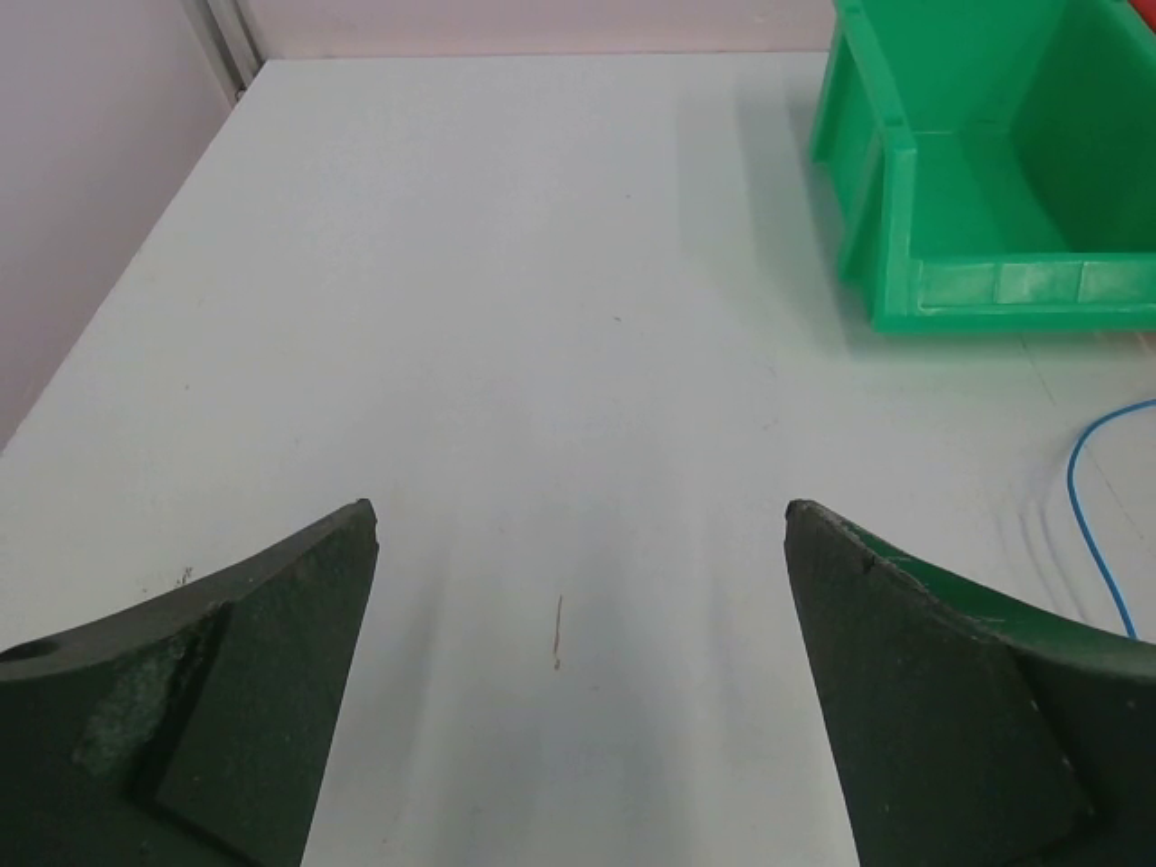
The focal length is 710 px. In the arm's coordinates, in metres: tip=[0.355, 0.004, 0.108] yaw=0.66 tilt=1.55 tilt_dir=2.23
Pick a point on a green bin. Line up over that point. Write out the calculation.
Green bin: pixel (985, 139)
Going straight down, the gripper lands at: (598, 681)
Error right in the picture: about 0.215 m
Error up in the picture: about 0.281 m
Picture right, in the arm's axes = (cos(yaw), sin(yaw)) = (cos(0.66), sin(0.66)) = (0.790, 0.613)
Picture up, in the arm's axes = (-sin(yaw), cos(yaw)) = (-0.613, 0.790)
Move = error right * picture right + error up * picture up = 0.215 * (0.790, 0.613) + 0.281 * (-0.613, 0.790) = (-0.002, 0.354) m
Target = tip + move = (0.355, 0.004) + (-0.002, 0.354) = (0.353, 0.358) m
Length of the move = sqrt((-0.002)^2 + 0.354^2) = 0.354 m
Lined up before moving (within 0.02 m)? 0.354 >= 0.02, so no
